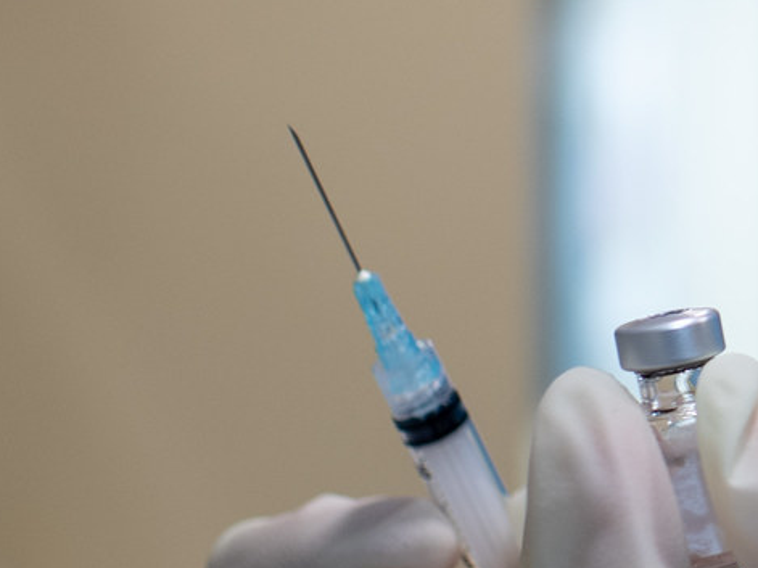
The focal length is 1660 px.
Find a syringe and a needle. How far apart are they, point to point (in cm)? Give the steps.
Syringe: at (433, 417), depth ~ 22.7 cm
Needle: at (327, 198), depth ~ 22.9 cm
Offset across the image ~ 3.3 cm
Depth offset = 22.9 - 22.7 = 0.2 cm
Total distance = sqrt(offset across the image**2 + depth offset**2) = sqrt(3.3**2 + 0.2**2) = 3.3 cm
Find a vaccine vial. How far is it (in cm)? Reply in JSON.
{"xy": [676, 414], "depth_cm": 20.1}
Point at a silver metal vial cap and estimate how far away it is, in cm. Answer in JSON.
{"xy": [670, 341], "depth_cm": 18.7}
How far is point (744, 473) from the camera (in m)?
0.184
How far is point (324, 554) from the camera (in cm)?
22.2
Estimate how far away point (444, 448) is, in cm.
22.9
